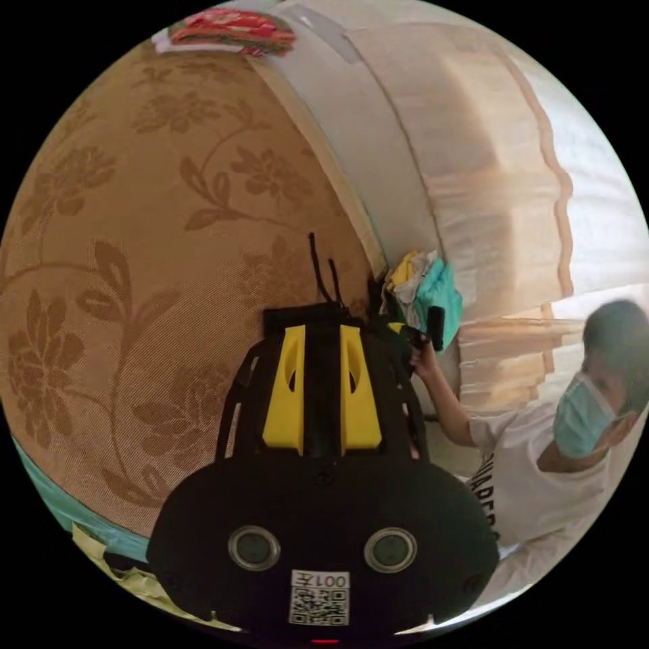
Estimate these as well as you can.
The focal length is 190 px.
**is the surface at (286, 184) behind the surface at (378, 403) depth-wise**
yep

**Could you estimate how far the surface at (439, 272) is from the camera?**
22.3 in

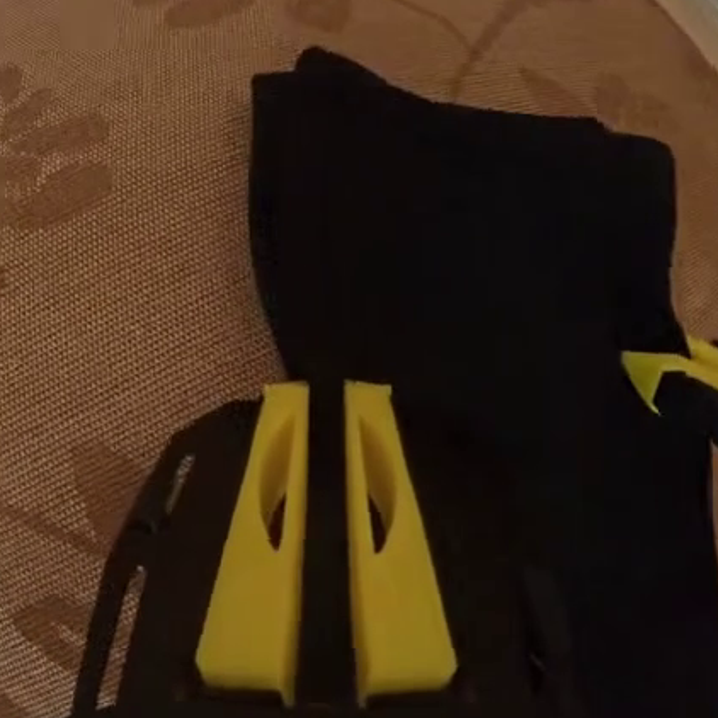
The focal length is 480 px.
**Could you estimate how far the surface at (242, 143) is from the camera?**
7.5 in

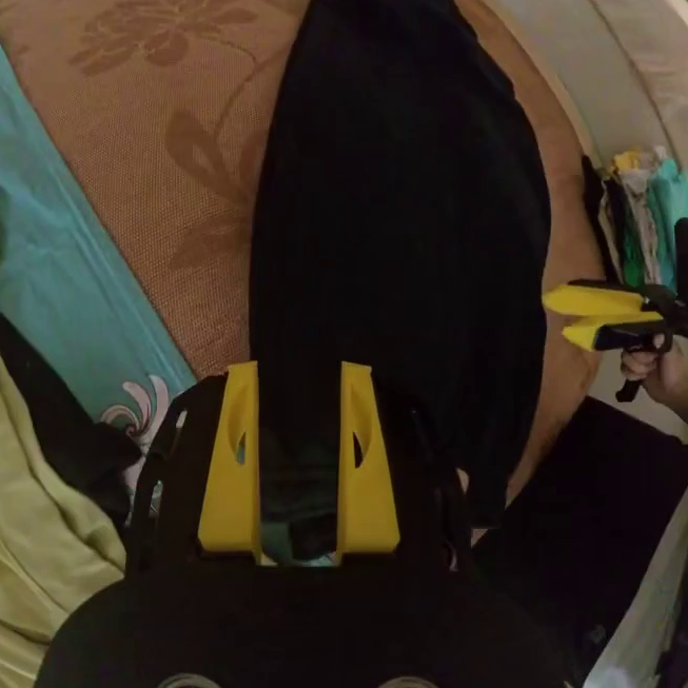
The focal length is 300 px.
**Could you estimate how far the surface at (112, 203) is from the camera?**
6.3 in

